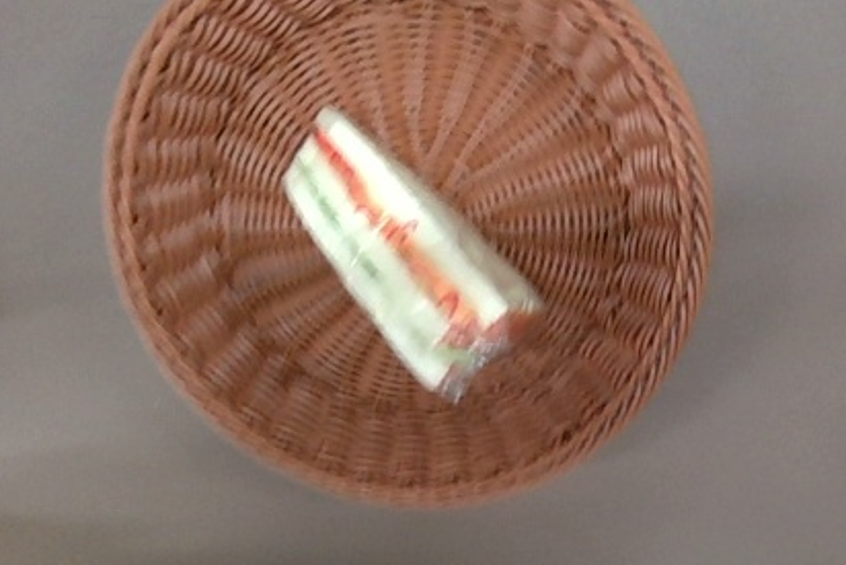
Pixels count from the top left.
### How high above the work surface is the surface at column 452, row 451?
32 mm.

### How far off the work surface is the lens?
442 mm.

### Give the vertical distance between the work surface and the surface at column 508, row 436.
33 mm.

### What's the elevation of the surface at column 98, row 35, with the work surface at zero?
0 mm.

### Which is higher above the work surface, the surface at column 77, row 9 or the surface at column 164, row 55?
The surface at column 164, row 55.

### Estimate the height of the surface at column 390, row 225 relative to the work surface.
83 mm.

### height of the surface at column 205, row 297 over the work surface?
22 mm.

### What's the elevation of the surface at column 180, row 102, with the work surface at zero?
37 mm.

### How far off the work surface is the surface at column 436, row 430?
21 mm.

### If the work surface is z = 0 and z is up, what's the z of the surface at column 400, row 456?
35 mm.

